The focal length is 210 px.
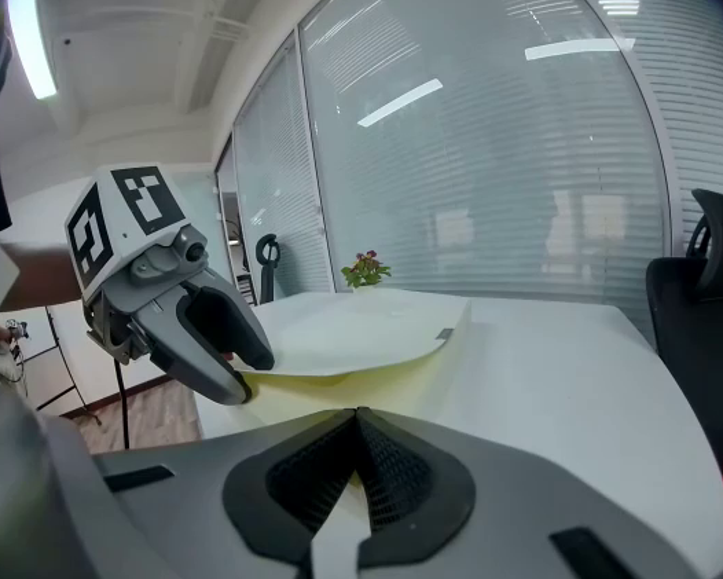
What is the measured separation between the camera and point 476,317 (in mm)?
381

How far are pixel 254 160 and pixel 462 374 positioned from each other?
1.657 m

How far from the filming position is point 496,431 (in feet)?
0.441

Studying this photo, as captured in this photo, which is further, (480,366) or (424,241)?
(424,241)

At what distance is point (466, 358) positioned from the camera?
25.2 cm

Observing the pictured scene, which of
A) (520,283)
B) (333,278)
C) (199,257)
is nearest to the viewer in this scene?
(199,257)

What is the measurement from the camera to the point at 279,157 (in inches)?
39.89

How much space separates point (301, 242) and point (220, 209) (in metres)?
1.843

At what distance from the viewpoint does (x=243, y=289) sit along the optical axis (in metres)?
2.287

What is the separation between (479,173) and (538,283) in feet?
1.007

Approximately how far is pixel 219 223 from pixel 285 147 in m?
1.660

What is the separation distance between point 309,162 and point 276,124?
1.563 feet

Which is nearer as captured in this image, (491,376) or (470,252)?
(491,376)

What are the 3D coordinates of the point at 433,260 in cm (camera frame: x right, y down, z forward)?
(21.2, -8.6, 59.2)

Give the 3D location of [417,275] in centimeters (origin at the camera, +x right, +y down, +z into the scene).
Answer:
(17.5, -4.4, 64.0)

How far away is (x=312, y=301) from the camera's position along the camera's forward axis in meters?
0.763

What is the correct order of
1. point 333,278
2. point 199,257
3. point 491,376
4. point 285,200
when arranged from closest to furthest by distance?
point 199,257 < point 491,376 < point 333,278 < point 285,200

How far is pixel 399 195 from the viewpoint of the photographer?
0.618 metres

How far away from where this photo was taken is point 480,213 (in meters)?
0.476

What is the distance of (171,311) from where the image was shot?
0.114 metres

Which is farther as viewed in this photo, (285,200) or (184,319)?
(285,200)

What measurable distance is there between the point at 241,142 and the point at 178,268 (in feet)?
6.210

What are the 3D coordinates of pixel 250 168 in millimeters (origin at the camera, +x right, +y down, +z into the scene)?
(-790, -886, 1292)
